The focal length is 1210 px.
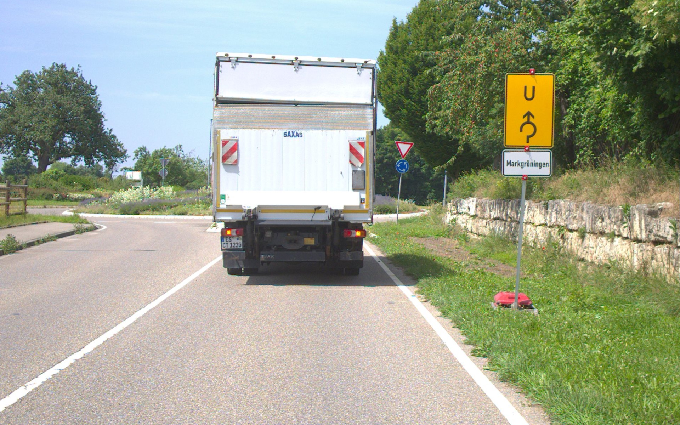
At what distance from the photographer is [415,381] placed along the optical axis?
1000 centimetres

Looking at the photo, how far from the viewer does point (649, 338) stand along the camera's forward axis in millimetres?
12694

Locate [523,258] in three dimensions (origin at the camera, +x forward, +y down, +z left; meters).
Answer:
(26.42, 1.08, -4.04)

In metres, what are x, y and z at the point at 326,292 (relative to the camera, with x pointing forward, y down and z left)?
(18.27, 1.26, 0.17)

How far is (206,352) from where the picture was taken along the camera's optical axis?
11616 mm

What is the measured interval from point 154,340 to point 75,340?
2.63 feet

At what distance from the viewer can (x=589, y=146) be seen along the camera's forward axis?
26663 millimetres

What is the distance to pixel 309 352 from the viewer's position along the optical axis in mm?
11700

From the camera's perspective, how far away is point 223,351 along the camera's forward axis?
1168 centimetres

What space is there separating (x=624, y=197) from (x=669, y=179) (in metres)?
1.45

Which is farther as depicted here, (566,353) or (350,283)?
(350,283)

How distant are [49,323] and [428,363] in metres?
4.97

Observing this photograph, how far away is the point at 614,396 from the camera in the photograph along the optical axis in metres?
8.96

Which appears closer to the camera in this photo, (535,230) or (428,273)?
(428,273)

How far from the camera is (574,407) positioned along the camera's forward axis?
8.33 metres

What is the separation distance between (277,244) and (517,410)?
1058 centimetres

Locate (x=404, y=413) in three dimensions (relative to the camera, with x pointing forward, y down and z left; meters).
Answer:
(8.49, 1.43, -0.47)

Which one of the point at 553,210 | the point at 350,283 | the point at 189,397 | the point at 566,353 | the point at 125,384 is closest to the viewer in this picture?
the point at 189,397

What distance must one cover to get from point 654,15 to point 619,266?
3868 mm

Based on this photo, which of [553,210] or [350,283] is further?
[553,210]

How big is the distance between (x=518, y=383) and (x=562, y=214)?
15316 millimetres

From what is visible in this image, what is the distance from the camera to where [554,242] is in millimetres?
23944

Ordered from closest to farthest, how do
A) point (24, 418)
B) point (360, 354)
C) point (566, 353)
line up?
point (24, 418) < point (566, 353) < point (360, 354)
